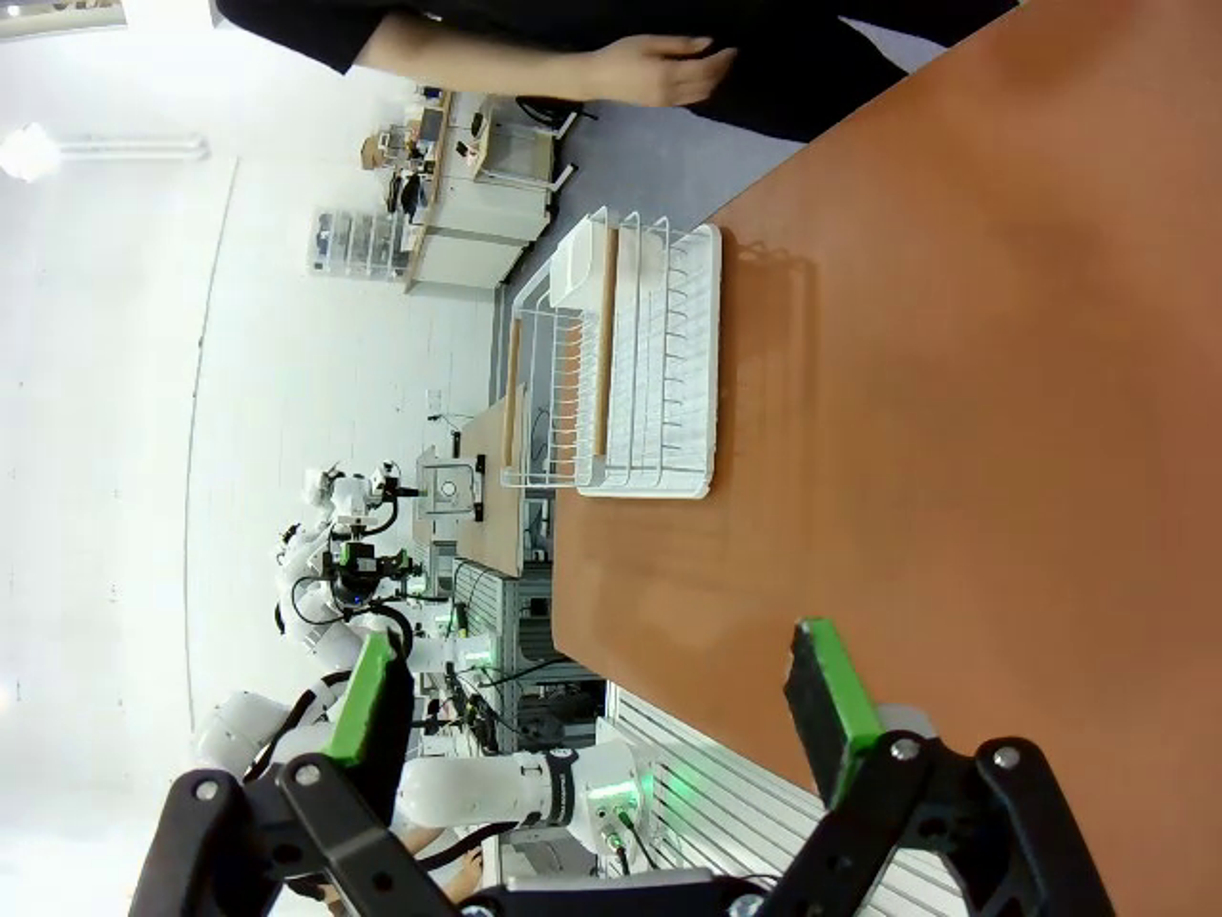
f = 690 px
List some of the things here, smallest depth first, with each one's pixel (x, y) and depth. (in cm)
wooden desk: [970, 386], 43.5 cm
wooden desk: [497, 541], 201.0 cm
wooden desk: [419, 247], 319.0 cm
white cabinet: [487, 209], 320.4 cm
white cabinet: [466, 260], 341.6 cm

